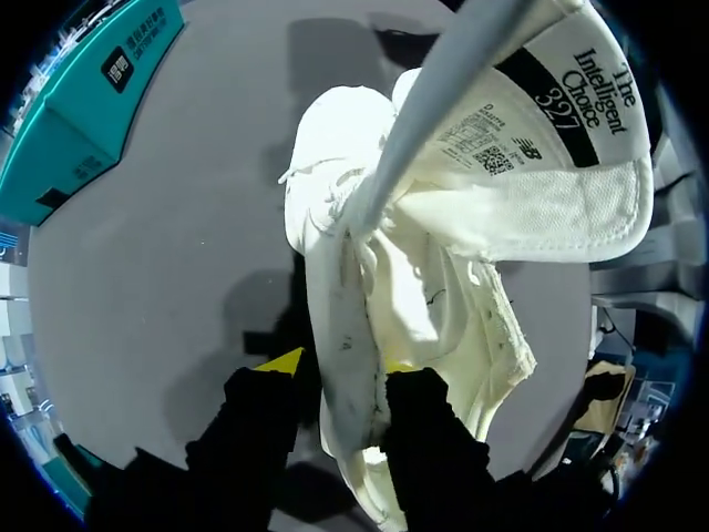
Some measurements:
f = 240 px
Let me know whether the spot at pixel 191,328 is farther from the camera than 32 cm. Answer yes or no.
No.

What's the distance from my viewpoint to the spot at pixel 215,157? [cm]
Estimated at 16.5 cm.

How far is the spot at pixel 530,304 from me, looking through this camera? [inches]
I'd say 7.5 in.

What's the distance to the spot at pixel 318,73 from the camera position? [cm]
Somewhere near 18.7 cm.

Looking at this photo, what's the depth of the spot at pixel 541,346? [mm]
Roughly 190 mm.

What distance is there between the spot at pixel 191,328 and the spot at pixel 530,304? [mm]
Around 319 mm.

